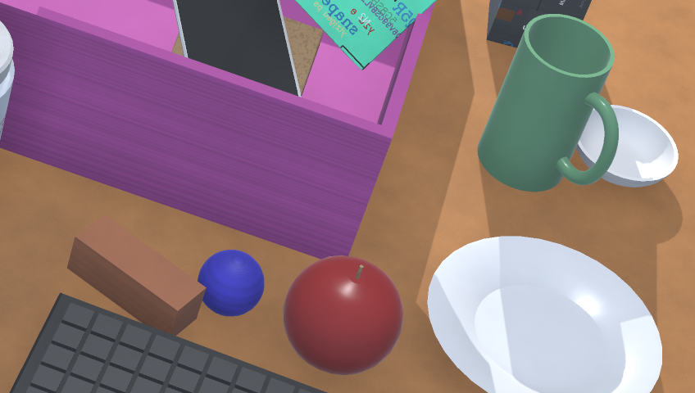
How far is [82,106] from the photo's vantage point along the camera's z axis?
1.555 m

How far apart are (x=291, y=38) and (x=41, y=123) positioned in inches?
7.59

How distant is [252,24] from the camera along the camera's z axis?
1638mm

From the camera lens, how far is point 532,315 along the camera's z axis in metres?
1.606

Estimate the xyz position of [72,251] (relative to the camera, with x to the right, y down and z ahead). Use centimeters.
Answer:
(-17.5, 3.5, 152.1)

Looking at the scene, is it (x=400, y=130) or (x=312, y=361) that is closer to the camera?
(x=312, y=361)

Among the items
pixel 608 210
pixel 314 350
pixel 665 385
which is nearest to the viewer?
pixel 314 350

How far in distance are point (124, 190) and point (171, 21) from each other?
18.1cm

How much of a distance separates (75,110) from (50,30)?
64 millimetres

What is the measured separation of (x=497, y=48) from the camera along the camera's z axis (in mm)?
1808

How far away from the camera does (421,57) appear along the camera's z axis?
5.830 ft

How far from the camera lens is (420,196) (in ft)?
5.471

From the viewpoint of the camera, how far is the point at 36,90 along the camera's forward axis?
5.101 feet

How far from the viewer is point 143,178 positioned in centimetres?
158.5

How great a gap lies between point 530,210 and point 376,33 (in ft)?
0.582

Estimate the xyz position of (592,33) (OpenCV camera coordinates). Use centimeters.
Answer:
(17.1, -11.4, 167.1)

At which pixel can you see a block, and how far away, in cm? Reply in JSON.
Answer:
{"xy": [135, 277], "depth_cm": 150.1}

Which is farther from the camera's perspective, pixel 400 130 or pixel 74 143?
pixel 400 130

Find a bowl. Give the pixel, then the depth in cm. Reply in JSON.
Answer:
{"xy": [636, 148], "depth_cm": 175.8}
